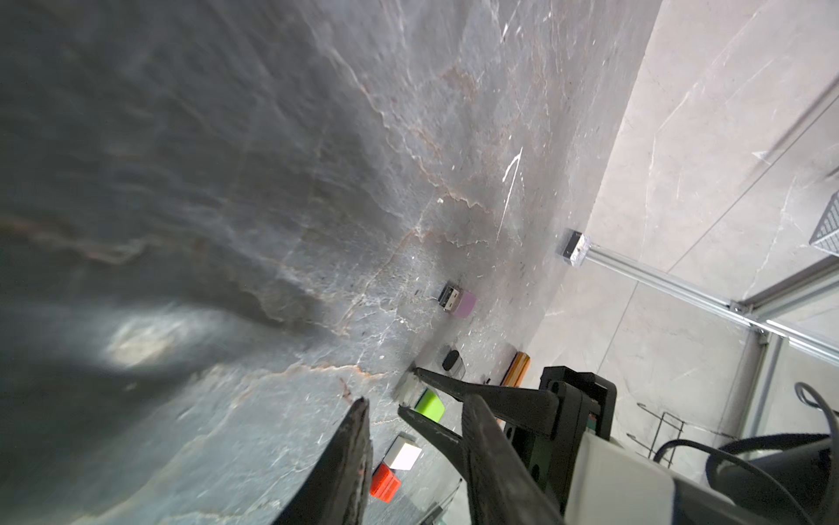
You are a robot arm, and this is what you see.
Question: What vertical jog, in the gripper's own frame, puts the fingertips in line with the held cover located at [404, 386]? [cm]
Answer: down 6.6

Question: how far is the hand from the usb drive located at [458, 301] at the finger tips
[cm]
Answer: 9.3

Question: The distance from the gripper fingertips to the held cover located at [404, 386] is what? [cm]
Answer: 9.4

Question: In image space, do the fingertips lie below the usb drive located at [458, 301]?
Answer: yes

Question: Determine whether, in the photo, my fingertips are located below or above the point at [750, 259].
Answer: below

